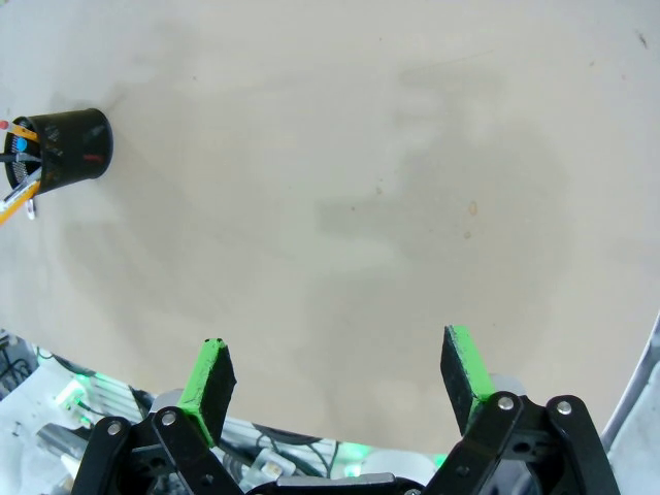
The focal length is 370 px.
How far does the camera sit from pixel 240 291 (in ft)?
1.182

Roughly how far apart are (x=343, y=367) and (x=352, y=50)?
0.294 meters

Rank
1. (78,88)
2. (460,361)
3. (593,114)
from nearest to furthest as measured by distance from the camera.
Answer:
(460,361)
(593,114)
(78,88)

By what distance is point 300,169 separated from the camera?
30.6 centimetres

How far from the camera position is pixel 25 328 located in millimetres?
500

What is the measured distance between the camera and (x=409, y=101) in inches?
10.58

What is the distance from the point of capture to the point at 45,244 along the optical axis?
1.353 ft

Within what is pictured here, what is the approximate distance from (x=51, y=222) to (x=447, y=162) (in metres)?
0.478

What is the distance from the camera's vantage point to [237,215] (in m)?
0.333

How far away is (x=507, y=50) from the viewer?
237mm

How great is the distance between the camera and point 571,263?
0.282 m

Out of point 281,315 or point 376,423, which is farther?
point 376,423

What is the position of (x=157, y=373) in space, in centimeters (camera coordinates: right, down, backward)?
(-22.7, 15.6, -43.6)

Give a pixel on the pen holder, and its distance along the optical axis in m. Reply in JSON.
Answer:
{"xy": [64, 146], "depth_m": 0.274}

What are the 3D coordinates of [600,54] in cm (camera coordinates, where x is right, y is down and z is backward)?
(22.1, -16.5, -21.5)

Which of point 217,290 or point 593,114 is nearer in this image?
point 593,114

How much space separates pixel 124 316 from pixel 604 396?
22.86 inches
